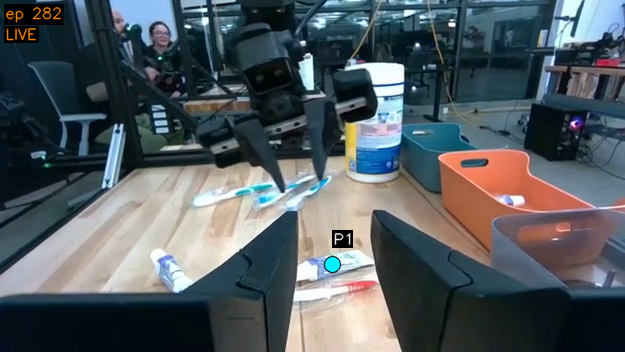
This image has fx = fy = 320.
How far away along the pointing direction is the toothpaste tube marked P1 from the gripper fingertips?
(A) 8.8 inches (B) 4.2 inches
(A)
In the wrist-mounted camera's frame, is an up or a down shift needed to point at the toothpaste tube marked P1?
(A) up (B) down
(B)
